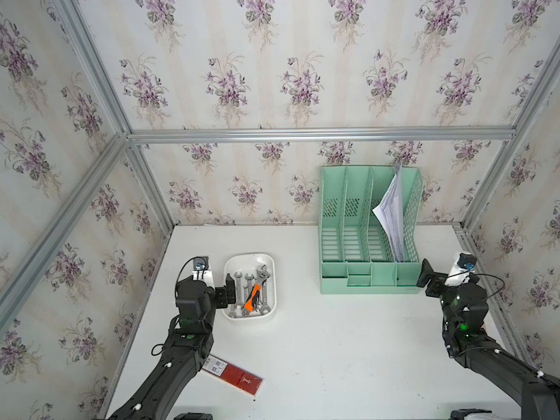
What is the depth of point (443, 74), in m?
0.88
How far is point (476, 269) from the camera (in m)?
1.13
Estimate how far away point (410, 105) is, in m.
0.94
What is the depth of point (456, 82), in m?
0.89
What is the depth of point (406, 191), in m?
1.09
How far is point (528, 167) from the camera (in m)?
0.96
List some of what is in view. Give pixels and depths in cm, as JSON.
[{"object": "white paper sheets", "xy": [389, 208], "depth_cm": 90.9}, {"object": "aluminium frame horizontal bar", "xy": [185, 132], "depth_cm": 97.4}]
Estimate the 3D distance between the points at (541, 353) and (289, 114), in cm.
102.4
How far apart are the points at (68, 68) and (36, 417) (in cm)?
79.2
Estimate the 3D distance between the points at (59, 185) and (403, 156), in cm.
98.1
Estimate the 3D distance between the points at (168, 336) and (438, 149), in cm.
97.9
